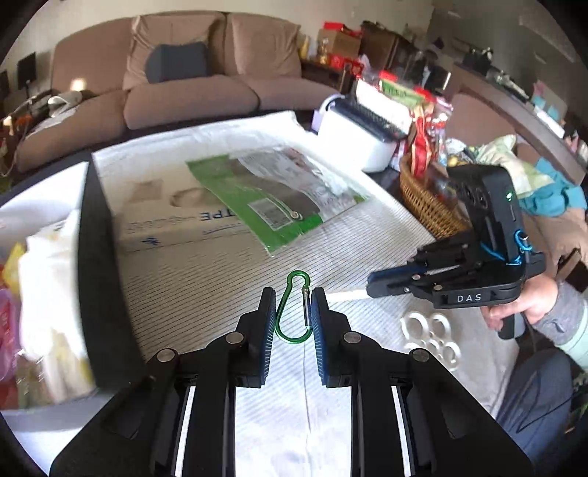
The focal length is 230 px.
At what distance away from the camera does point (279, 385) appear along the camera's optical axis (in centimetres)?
18.4

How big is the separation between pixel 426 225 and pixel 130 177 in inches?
22.48

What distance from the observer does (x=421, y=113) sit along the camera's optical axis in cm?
37.9

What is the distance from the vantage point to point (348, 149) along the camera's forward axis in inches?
18.73

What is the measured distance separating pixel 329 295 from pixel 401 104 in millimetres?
447

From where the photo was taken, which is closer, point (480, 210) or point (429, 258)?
point (480, 210)

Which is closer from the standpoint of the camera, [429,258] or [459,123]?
[429,258]

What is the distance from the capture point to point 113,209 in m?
0.273

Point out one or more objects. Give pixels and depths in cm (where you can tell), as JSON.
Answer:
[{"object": "black bin", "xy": [99, 275], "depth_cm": 13.8}, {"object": "flat carton", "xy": [173, 224], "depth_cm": 26.1}, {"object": "white container", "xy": [360, 136], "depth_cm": 43.9}, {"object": "striped white tablecloth", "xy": [206, 294], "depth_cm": 23.3}, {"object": "green food packet", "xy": [276, 198], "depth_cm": 30.9}, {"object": "green carabiner", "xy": [298, 272]}]

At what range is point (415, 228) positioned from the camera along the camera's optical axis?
39.4 cm

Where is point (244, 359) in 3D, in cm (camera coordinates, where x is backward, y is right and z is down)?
(-7.0, -1.7, 4.3)

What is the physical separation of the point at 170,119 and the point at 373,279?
97.1 cm

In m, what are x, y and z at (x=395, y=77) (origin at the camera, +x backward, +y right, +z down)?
(-0.526, 0.326, -0.502)

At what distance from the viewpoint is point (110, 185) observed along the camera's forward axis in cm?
30.4

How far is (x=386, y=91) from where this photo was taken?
0.537 meters

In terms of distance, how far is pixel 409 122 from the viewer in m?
0.412

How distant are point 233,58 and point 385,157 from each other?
51.97 inches

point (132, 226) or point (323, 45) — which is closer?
point (132, 226)
